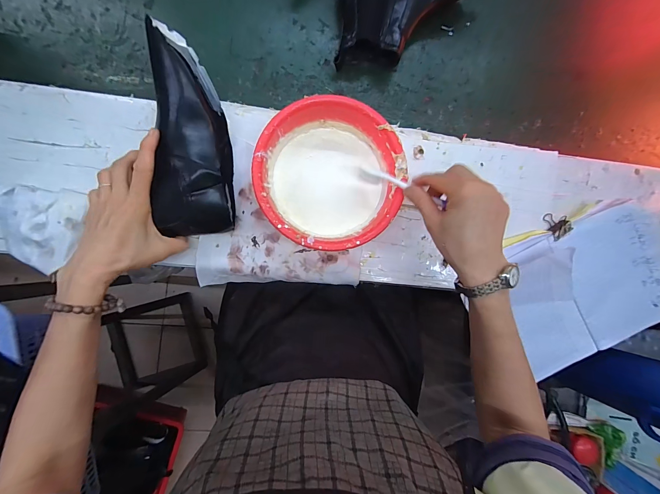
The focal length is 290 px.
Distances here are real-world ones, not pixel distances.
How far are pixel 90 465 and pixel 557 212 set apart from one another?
0.856m

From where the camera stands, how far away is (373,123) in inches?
14.77

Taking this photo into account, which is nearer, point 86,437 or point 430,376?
point 86,437

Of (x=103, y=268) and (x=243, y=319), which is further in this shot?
(x=243, y=319)

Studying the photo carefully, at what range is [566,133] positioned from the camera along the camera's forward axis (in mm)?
512

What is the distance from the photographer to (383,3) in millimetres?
427

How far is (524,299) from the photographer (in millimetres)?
468

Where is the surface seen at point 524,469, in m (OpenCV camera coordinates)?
(0.167, 0.191, 0.247)

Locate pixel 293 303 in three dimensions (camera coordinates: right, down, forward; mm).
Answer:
(-64, 99, 499)

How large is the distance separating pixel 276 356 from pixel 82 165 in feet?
1.244

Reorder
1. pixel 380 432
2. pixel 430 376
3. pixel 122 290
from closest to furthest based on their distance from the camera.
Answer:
pixel 380 432 < pixel 430 376 < pixel 122 290

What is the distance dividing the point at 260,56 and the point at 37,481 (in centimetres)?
59.1

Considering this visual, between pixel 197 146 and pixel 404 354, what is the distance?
0.435m

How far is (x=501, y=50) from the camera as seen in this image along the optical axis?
51.6cm

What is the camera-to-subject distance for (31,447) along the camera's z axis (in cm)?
27.9

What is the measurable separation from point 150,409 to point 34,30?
989 millimetres

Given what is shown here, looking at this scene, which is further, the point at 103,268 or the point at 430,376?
the point at 430,376

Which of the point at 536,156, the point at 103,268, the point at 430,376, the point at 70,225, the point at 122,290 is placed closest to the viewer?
the point at 103,268

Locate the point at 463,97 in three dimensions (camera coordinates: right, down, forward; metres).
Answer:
(0.229, -0.255, 0.493)

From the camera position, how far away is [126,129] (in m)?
0.406

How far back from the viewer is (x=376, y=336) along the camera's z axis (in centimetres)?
47.2

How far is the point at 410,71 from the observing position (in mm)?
486

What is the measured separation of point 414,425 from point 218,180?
0.343 m
